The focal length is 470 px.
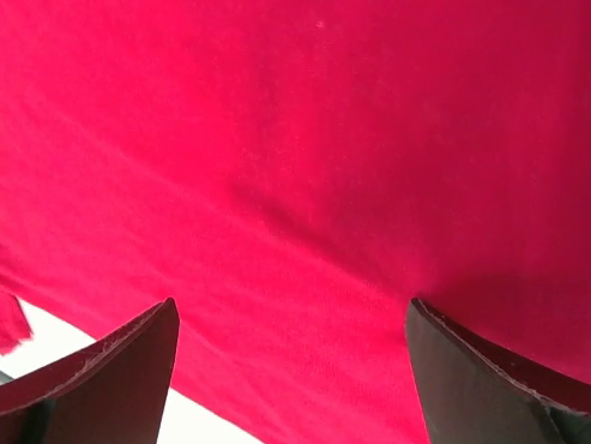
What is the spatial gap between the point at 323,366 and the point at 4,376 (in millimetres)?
501

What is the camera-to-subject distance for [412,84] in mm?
118

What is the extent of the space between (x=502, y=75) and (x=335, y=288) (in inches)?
3.43

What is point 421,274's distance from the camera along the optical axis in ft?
0.462

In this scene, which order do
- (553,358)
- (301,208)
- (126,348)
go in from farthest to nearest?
(301,208) > (553,358) > (126,348)

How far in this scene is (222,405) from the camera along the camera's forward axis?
250mm

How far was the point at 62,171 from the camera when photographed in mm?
237

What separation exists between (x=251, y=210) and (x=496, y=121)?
0.090 m

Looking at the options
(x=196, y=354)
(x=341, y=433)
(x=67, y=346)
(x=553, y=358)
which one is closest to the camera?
(x=553, y=358)

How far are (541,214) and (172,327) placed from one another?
4.21 inches

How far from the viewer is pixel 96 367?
0.299 ft

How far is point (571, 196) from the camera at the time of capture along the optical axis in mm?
108

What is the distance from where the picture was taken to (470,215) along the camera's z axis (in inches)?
4.90

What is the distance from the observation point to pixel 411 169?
12.9cm

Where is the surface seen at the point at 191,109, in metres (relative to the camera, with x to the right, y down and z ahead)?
(-0.037, -0.039, 0.168)

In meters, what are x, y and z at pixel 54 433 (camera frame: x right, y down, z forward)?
(-0.038, 0.034, 0.072)

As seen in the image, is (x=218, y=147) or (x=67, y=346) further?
(x=67, y=346)

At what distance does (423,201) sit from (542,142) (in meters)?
0.034

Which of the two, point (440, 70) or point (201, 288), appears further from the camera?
point (201, 288)

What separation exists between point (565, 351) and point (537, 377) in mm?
50

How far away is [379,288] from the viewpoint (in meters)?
0.153

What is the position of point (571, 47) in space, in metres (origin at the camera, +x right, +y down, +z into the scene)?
(0.057, -0.036, 0.097)

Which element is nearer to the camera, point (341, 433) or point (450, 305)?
point (450, 305)
